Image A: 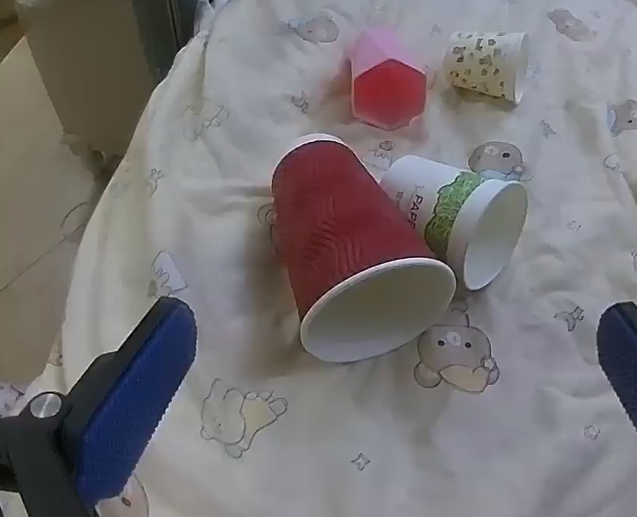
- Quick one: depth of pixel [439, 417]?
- The depth is 24.2 centimeters.
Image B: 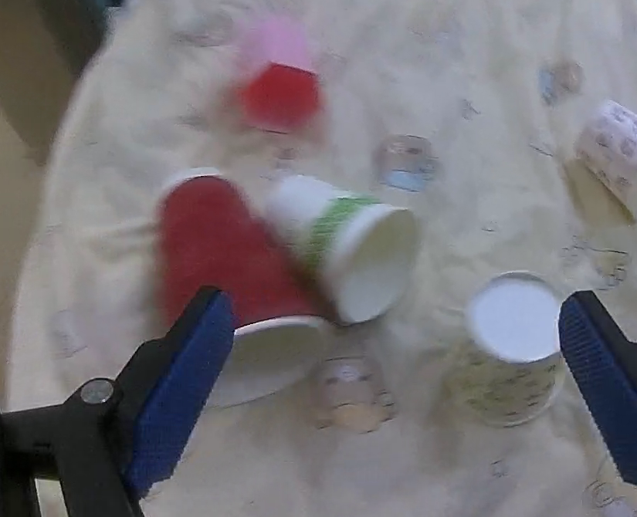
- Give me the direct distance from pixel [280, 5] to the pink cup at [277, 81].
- Roughly 16.2 centimeters in a straight line.
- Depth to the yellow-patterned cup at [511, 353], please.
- I'd estimate 20.2 centimeters.
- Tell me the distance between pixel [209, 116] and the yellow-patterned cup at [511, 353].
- Just about 29.0 centimeters.
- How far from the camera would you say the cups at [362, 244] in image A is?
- Approximately 22.7 centimeters.
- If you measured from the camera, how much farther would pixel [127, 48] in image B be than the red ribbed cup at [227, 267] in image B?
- Pixel [127, 48] in image B is farther by 14.7 centimeters.
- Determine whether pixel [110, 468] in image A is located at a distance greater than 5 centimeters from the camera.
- Yes.
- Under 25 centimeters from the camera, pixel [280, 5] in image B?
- No.
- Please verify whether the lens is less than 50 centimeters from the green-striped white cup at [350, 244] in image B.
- Yes.
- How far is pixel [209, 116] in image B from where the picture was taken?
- 37.0 centimeters.
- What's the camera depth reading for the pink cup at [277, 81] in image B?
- Roughly 33.2 centimeters.
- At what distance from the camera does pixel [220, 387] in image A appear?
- It's 24.9 centimeters away.
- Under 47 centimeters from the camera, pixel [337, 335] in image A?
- Yes.
